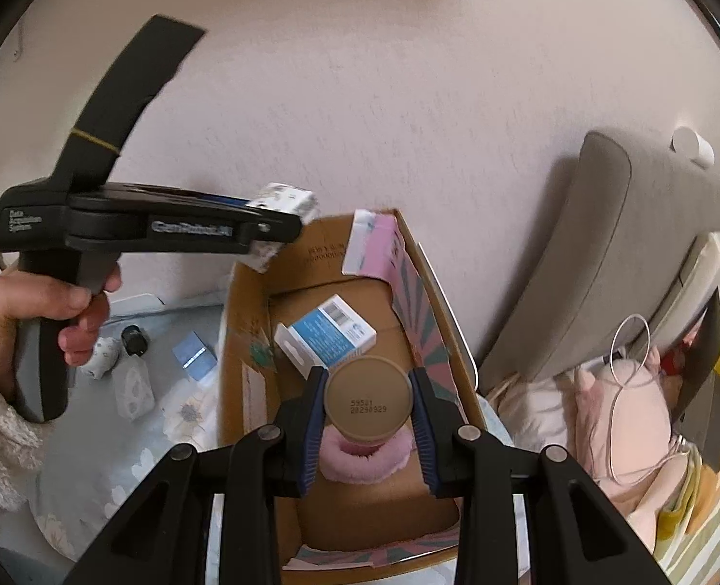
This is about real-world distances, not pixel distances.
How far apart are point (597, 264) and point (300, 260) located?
353 millimetres

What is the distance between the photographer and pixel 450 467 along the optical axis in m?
0.066

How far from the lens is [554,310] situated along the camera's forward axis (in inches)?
13.87

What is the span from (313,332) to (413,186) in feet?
0.626

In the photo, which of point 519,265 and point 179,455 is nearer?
point 179,455

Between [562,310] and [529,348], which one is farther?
[529,348]

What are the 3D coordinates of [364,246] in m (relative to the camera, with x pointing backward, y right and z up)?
(-0.333, 0.005, 0.052)

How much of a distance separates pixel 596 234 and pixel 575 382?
339mm

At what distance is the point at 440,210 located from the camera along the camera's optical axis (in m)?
0.341

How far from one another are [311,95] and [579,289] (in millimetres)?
371

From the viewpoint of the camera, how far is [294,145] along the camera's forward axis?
0.843 feet

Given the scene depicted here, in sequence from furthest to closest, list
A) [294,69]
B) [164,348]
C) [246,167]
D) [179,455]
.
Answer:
[164,348] → [246,167] → [294,69] → [179,455]

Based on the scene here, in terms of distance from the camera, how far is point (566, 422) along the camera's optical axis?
425mm

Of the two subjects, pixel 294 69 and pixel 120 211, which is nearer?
pixel 120 211

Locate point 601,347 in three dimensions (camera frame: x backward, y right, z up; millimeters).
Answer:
(-424, 466, -105)

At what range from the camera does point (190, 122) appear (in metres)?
0.215

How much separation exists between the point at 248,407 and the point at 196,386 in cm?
14.2

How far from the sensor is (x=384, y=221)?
0.315 m

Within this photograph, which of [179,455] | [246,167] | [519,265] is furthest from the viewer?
[519,265]

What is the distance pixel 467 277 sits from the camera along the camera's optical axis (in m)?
0.440

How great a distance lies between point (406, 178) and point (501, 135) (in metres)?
0.124

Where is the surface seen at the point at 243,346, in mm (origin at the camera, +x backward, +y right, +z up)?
(-237, -100, -46)

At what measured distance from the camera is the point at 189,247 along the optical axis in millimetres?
97
